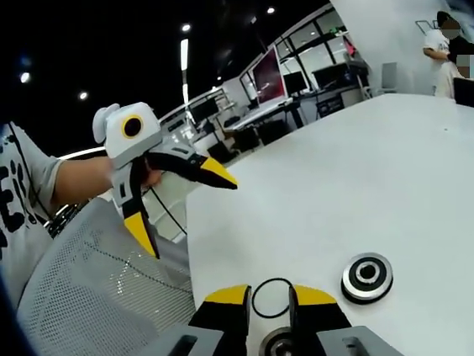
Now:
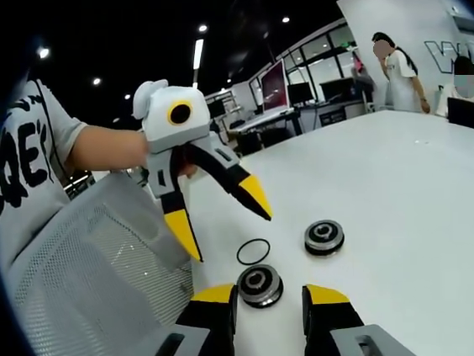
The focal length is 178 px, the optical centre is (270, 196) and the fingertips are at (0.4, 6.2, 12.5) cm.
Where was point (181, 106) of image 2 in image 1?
[131, 120]
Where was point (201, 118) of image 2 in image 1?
[151, 127]
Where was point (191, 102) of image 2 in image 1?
[140, 115]
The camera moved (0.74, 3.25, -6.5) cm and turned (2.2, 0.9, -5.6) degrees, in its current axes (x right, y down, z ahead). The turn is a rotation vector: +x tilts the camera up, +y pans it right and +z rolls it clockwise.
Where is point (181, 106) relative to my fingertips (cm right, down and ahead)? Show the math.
In image 1: (131, 120)
Lens distortion: too large to triangulate
Estimated depth ≈ 14.8 cm
Right of the camera ≈ -9.1 cm
Down from the camera ≈ -9.2 cm
Offset = (right, down, depth) - fingertips = (-9.1, -9.2, 14.8) - (0.4, 6.2, 12.5) = (-9.5, -15.4, 2.3) cm
If I closed now, would that point be between the fingertips? no
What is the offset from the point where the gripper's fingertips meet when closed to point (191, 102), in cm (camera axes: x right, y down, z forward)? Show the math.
In image 1: (140, 115)
Lens distortion: too large to triangulate
Estimated depth ≈ 15.2 cm
Right of the camera ≈ -8.2 cm
Down from the camera ≈ -9.8 cm
Offset = (right, down, depth) - fingertips = (-8.2, -9.8, 15.2) - (0.4, 6.2, 12.5) = (-8.6, -16.0, 2.7) cm
If I closed now, would that point be between the fingertips? no
